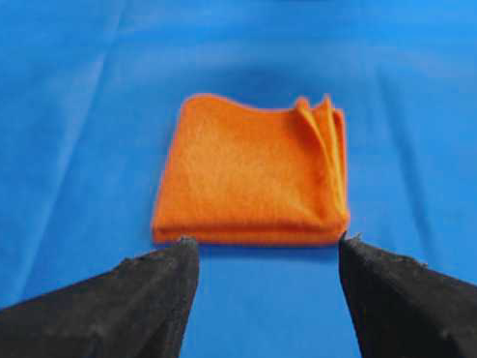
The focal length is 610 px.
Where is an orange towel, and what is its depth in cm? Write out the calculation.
Position in the image: (253, 185)
Edges: (165, 168), (346, 172)
Size in pixels = sqrt((346 - 165)^2 + (172 - 168)^2) = 181 px
Real size: about 13.9 cm
Depth = focal length * real size / size in pixels = 610 * 13.9 / 181 = 46.8 cm
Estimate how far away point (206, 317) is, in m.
0.402
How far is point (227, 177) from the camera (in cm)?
46.3
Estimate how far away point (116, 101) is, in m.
0.577
